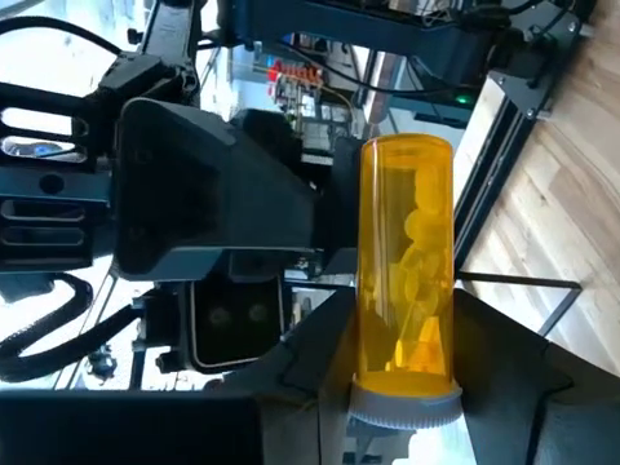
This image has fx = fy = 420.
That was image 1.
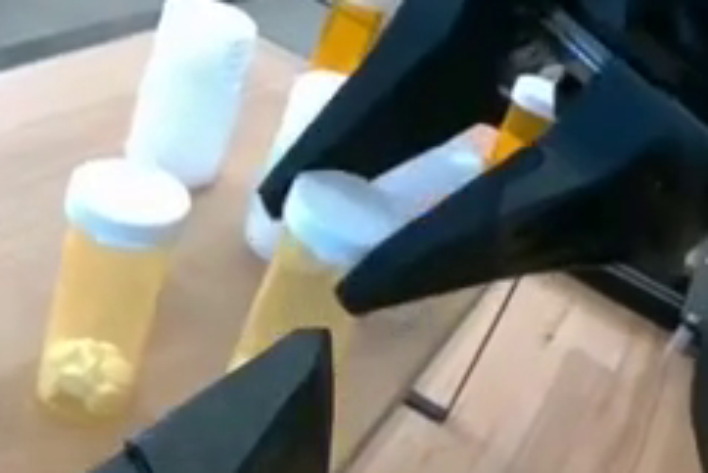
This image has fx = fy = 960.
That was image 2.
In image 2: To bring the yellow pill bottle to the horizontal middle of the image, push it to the right.
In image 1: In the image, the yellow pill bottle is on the right.
